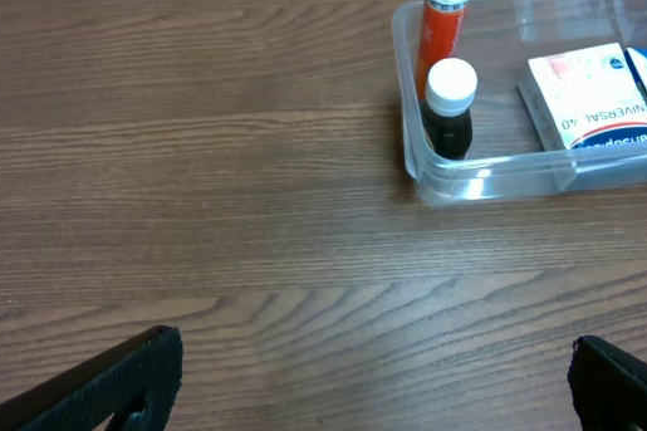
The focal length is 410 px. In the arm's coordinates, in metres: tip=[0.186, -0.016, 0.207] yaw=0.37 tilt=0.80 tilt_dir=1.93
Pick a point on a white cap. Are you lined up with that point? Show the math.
White cap: pixel (452, 74)
Spot straight below the gripper: (370, 352)
Gap right in the image ≈ 0.048 m
Gap up in the image ≈ 0.156 m
Image right, in the arm's axes = (cos(yaw), sin(yaw)) = (cos(0.37), sin(0.37)) = (0.932, 0.362)
Image up, in the arm's axes = (-sin(yaw), cos(yaw)) = (-0.362, 0.932)
Move = gap right * image right + gap up * image up = 0.048 * (0.932, 0.362) + 0.156 * (-0.362, 0.932) = (-0.012, 0.163) m
New position = tip + move = (0.186, -0.016) + (-0.012, 0.163) = (0.174, 0.147) m
Length of the move = sqrt((-0.012)^2 + 0.163^2) = 0.163 m
Lined up (within 0.02 m)? 0.163 >= 0.02, so no
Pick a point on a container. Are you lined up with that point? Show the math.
Container: pixel (537, 21)
Spot straight below the gripper: (370, 352)
Gap right in the image ≈ 0.125 m
Gap up in the image ≈ 0.238 m
Image right, in the arm's axes = (cos(yaw), sin(yaw)) = (cos(0.37), sin(0.37)) = (0.932, 0.362)
Image up, in the arm's axes = (-sin(yaw), cos(yaw)) = (-0.362, 0.932)
Move = gap right * image right + gap up * image up = 0.125 * (0.932, 0.362) + 0.238 * (-0.362, 0.932) = (0.030, 0.267) m
New position = tip + move = (0.186, -0.016) + (0.030, 0.267) = (0.216, 0.251) m
Length of the move = sqrt(0.030^2 + 0.267^2) = 0.269 m
Lined up (within 0.02 m)? 0.269 >= 0.02, so no
